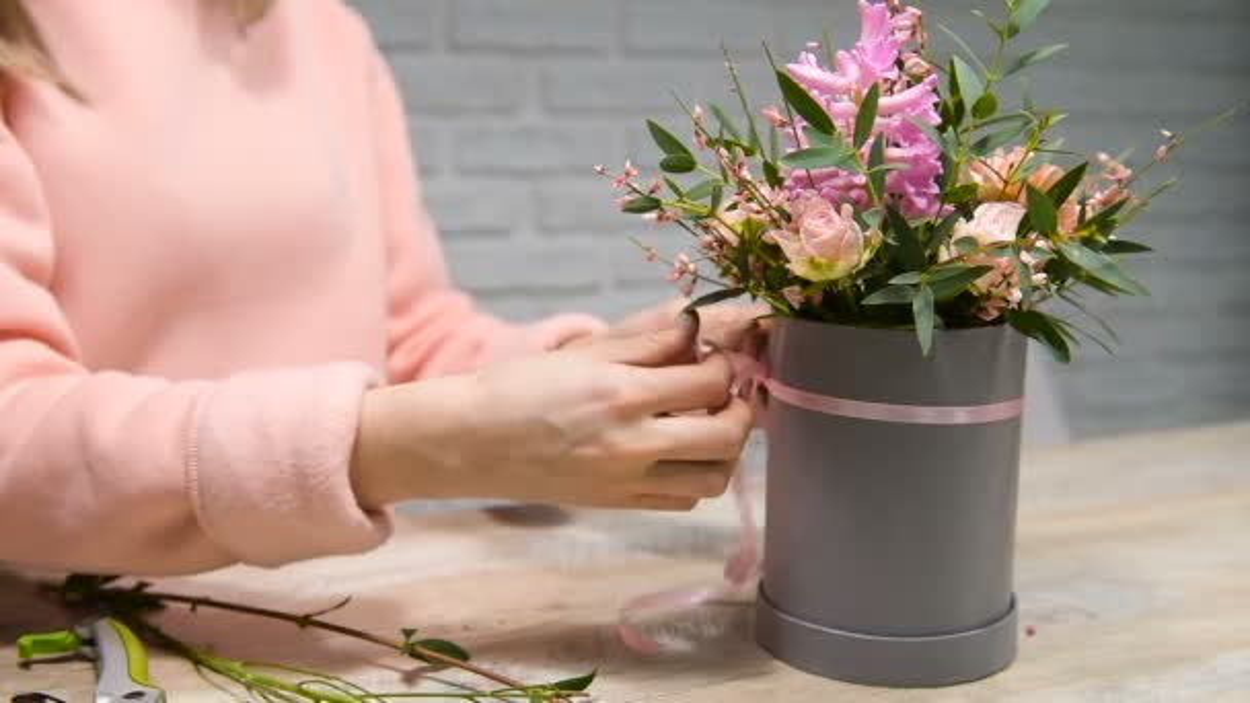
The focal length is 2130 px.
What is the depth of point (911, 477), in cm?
104.9
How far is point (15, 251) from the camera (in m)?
1.201
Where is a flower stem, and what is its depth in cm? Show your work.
Position in the image: (340, 632)
Edge pixels: (151, 590), (521, 685)
Size in the image = sqrt((521 - 151)^2 + (685 - 590)^2) = 382 px
Real size: about 20.0 cm
Distance = focal length * real size / size in the image = 2130 * 20.0 / 382 = 111.5 cm
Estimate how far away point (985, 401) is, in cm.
105.3
